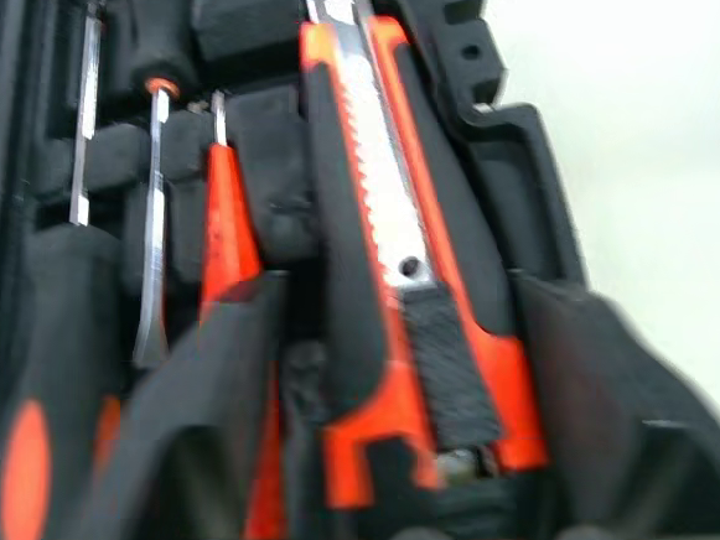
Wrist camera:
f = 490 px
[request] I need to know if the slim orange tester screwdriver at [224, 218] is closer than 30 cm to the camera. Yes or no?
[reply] yes
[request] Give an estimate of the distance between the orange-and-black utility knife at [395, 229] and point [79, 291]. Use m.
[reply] I get 0.077 m.
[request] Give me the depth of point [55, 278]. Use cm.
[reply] That's 11.7 cm.
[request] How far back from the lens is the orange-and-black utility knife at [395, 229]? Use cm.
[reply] Somewhere near 10.7 cm.
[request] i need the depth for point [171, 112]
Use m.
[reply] Roughly 0.143 m.
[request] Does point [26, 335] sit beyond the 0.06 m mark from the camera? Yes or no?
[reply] yes
